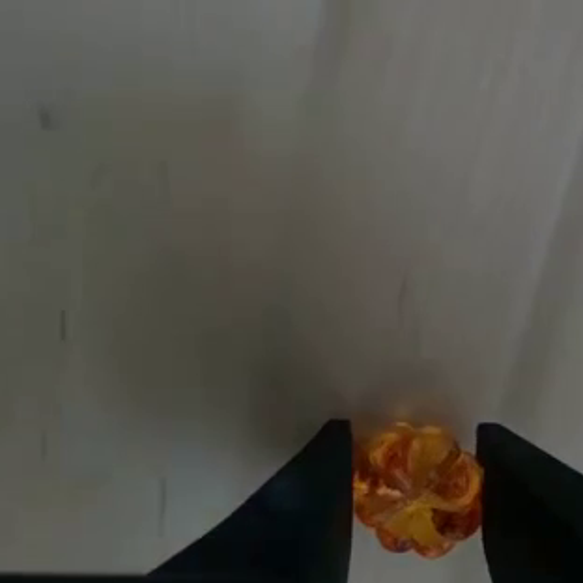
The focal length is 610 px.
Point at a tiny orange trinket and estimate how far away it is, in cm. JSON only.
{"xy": [415, 488], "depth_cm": 9.6}
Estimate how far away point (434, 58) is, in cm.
8.3
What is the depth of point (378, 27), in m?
0.080
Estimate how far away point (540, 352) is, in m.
0.104
